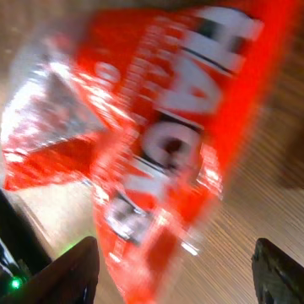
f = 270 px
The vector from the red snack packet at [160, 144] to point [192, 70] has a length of 25 millimeters.
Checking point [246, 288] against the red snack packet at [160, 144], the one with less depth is the red snack packet at [160, 144].
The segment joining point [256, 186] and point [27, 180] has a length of 120 millimeters.
